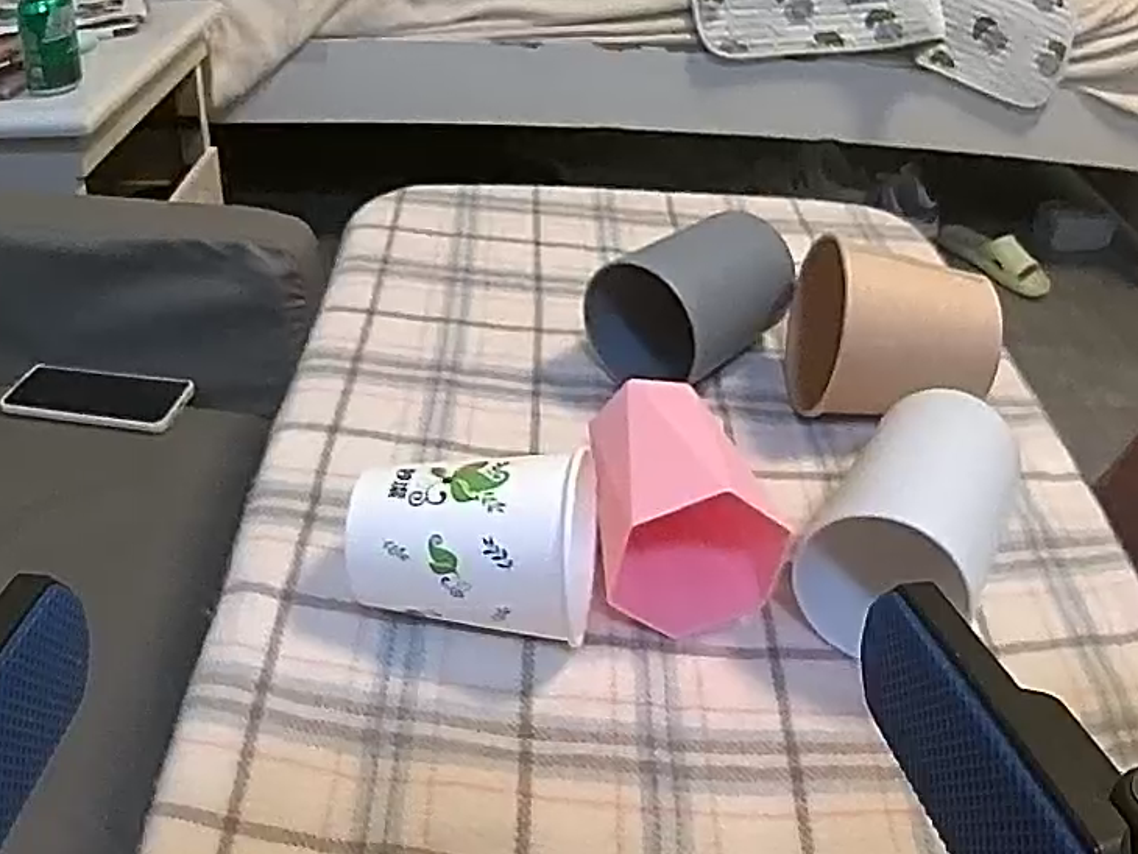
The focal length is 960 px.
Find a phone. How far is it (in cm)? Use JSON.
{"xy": [98, 401], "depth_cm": 76.8}
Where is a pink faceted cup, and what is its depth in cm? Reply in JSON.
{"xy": [688, 513], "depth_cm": 32.0}
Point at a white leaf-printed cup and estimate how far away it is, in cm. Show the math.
Location: (470, 544)
Opposite edges: (345, 549), (594, 549)
Size in the image = 594 - 345 = 249 px
Real size ~ 8.6 cm
Depth = focal length * real size / size in the image = 960 * 8.6 / 249 = 33.2 cm
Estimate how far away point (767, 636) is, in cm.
34.0
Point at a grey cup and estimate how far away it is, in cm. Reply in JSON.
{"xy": [688, 295], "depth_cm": 43.3}
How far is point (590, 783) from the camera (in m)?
0.288
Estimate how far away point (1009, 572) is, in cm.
35.7
